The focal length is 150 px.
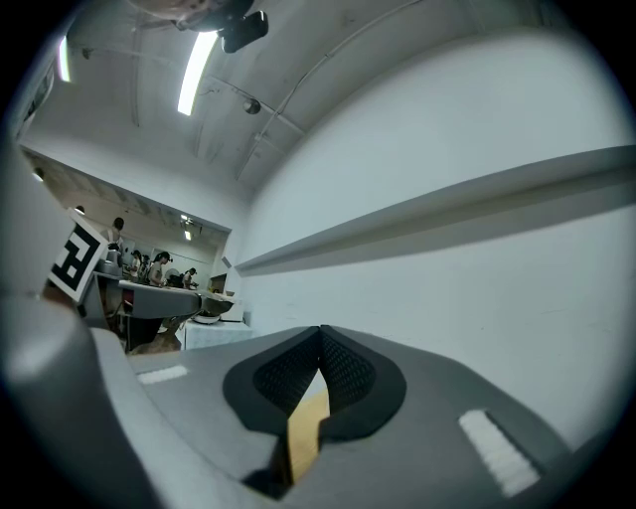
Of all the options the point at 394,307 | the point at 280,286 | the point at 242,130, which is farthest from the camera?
the point at 242,130

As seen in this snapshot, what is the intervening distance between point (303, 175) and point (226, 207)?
6.222 feet

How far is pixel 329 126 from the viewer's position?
1.165 meters

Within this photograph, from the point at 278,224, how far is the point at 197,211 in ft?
6.053

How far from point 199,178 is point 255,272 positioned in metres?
2.046

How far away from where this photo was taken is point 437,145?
417 millimetres

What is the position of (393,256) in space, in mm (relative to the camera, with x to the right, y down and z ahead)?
(331, 24, 631)

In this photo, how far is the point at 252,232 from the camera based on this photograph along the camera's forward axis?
1.863 metres

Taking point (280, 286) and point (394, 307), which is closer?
point (394, 307)

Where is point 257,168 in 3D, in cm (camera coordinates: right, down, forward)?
(-102.6, -139.9, 223.5)

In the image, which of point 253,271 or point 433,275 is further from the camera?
point 253,271

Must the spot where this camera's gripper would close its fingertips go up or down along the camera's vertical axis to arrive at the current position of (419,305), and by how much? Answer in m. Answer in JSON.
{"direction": "down", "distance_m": 0.154}

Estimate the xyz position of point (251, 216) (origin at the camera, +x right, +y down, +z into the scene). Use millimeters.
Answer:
(-1039, -550, 2183)

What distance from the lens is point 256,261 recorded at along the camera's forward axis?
1654 millimetres

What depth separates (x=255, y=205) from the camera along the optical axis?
2.209 meters

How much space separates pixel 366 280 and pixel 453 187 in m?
0.526

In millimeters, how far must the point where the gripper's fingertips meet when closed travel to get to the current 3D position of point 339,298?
713

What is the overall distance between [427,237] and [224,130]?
2801mm

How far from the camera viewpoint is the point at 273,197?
1620mm

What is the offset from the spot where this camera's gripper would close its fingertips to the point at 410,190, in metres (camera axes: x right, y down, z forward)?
(0.343, -0.277, 0.369)

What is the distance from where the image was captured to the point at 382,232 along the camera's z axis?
702 mm

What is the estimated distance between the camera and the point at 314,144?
4.124 feet

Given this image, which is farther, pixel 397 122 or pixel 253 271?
pixel 253 271

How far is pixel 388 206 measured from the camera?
21.03 inches

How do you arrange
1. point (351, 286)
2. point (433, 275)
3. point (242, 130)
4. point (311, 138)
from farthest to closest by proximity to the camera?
point (242, 130) → point (311, 138) → point (351, 286) → point (433, 275)

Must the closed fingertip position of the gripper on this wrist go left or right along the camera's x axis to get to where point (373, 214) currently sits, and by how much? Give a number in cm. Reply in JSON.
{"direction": "right", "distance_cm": 23.3}

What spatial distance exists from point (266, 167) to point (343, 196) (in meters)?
2.086
